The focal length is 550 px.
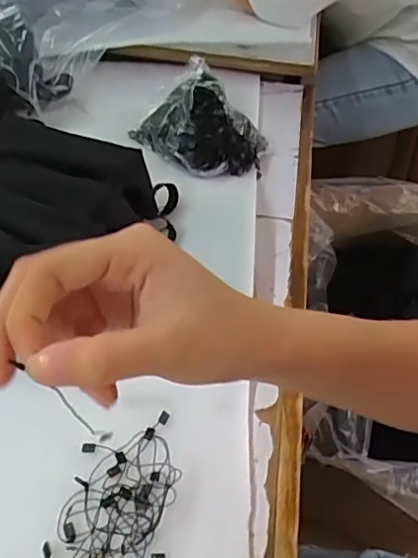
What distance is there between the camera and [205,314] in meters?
0.238

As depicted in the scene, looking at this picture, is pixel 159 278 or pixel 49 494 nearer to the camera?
pixel 159 278

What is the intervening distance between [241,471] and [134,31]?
2.176ft

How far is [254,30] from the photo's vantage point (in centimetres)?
92.4

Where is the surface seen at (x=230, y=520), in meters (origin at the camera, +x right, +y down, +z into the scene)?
(0.016, 0.181, 0.411)

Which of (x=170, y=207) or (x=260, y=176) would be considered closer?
(x=170, y=207)

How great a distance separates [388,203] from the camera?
989 mm

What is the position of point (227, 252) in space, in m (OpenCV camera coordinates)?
(0.020, -0.029, 0.601)

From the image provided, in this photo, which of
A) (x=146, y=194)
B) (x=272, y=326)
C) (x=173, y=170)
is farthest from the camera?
(x=173, y=170)

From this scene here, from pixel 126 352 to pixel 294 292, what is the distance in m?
0.382

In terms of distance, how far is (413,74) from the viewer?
3.399 feet

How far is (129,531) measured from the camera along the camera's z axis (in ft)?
1.293

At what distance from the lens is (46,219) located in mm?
533

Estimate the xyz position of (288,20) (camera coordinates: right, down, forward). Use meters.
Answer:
(0.128, -0.413, 0.900)

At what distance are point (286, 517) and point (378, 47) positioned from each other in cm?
91.5

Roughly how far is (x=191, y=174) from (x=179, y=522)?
40.5cm

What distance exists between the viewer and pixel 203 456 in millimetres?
438

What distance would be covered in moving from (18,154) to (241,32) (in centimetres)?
51.2

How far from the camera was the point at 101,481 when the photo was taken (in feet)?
1.379

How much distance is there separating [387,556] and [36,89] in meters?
0.673

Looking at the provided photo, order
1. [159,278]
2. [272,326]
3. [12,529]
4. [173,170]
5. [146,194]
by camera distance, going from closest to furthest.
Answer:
[159,278] < [272,326] < [12,529] < [146,194] < [173,170]

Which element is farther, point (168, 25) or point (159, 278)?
point (168, 25)

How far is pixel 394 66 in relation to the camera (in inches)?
40.90
